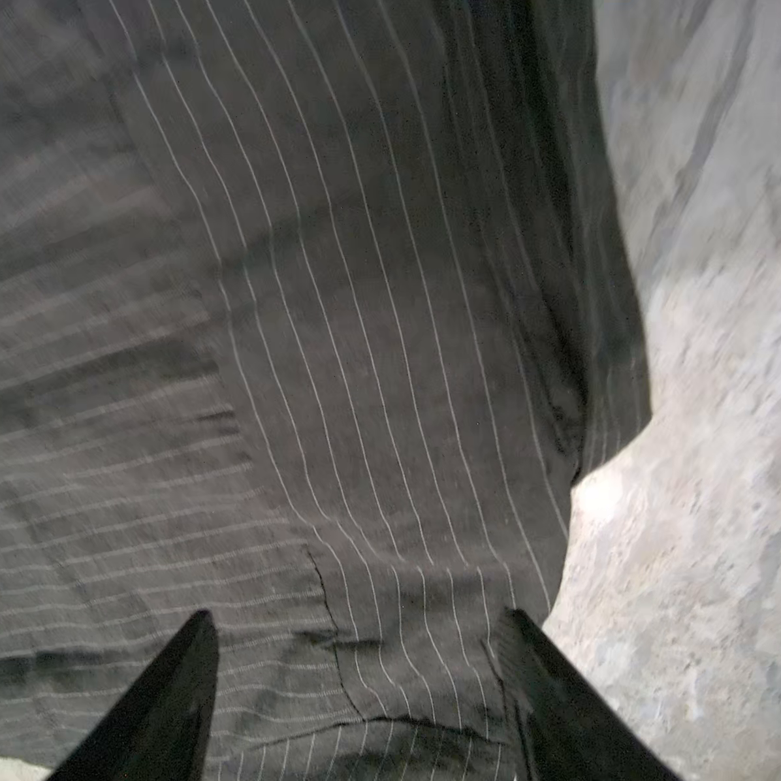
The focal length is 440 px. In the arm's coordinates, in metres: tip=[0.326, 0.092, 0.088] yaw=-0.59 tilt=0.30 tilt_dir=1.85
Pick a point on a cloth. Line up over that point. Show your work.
Cloth: pixel (174, 309)
Where the gripper would land: (393, 461)
Gap right in the picture ≈ -0.087 m
Gap up in the picture ≈ 0.053 m
Picture right, in the arm's axes = (cos(yaw), sin(yaw)) = (cos(-0.59), sin(-0.59)) = (0.831, -0.556)
Picture up, in the arm's axes = (-sin(yaw), cos(yaw)) = (0.556, 0.831)
Move = gap right × picture right + gap up × picture up = -0.087 × (0.831, -0.556) + 0.053 × (0.556, 0.831) = (-0.043, 0.092) m
New position = tip + move = (0.326, 0.092) + (-0.043, 0.092) = (0.283, 0.184) m
Length of the move = √((-0.043)² + 0.092²) = 0.102 m
Lined up before the move (within 0.02 m)? 0.102 ≥ 0.02, so no
